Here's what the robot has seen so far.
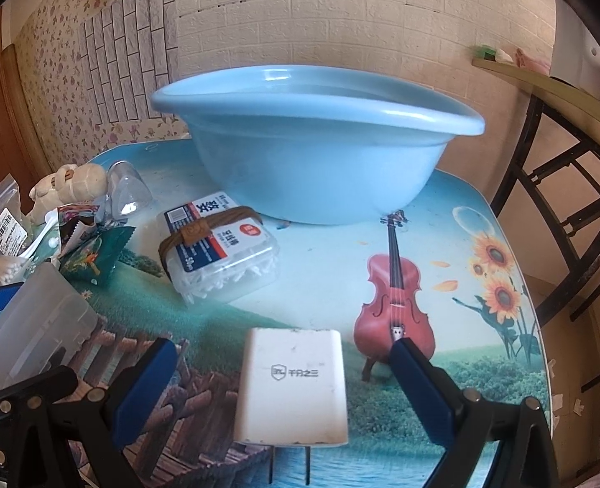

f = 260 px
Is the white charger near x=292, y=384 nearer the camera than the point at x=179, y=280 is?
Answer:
yes
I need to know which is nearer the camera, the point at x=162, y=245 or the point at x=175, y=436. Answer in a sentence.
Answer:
The point at x=175, y=436 is nearer the lens.
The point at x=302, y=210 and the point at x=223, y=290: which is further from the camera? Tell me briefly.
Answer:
The point at x=302, y=210, by depth.
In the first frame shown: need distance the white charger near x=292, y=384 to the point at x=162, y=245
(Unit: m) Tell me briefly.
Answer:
Roughly 0.092 metres in a straight line.
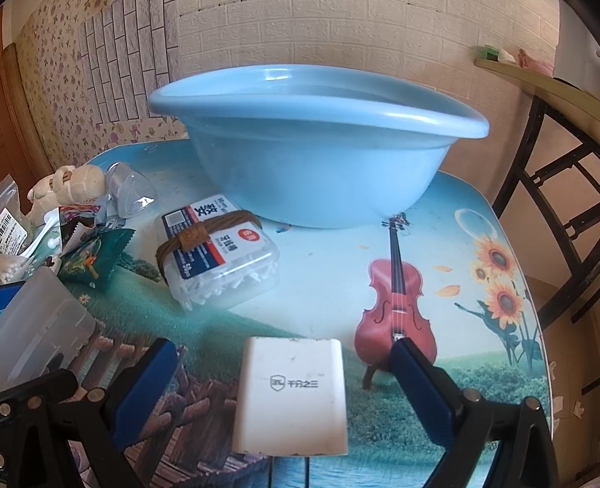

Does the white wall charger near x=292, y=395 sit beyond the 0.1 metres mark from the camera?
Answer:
no
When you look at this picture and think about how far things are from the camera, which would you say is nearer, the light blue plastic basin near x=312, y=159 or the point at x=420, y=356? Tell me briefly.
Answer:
Going with the point at x=420, y=356.
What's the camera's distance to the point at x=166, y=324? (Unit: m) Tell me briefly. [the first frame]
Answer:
Somewhere near 0.118 metres.
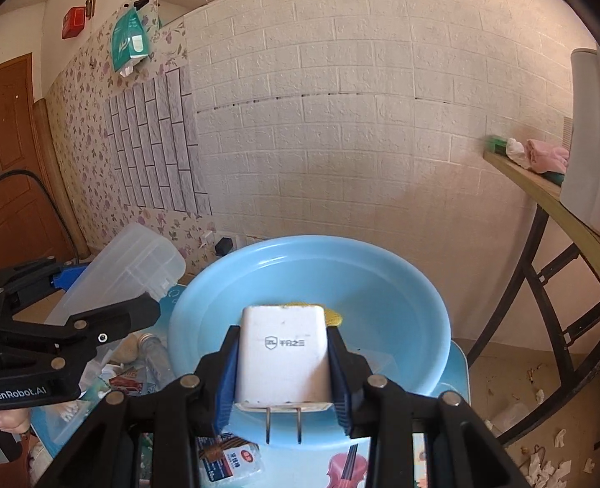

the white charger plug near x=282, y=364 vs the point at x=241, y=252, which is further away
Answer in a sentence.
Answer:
The point at x=241, y=252 sits farther back.
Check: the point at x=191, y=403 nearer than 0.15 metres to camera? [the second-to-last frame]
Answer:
yes
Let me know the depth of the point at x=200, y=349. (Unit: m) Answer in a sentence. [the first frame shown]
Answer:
The camera is 0.110 metres from the point at x=200, y=349.
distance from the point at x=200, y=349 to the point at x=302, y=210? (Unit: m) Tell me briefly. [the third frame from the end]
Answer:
Close to 0.100 metres.
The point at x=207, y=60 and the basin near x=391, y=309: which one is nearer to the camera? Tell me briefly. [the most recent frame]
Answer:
the basin near x=391, y=309
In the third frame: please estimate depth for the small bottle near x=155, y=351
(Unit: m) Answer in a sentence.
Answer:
I'd say 0.238 metres.
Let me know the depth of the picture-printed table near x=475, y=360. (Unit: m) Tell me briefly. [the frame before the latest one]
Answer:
0.107 metres or so.
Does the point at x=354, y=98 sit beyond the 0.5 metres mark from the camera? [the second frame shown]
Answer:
no
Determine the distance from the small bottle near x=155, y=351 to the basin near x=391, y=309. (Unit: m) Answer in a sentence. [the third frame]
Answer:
The distance is about 0.273 metres.
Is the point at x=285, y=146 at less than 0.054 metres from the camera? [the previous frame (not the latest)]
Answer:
no
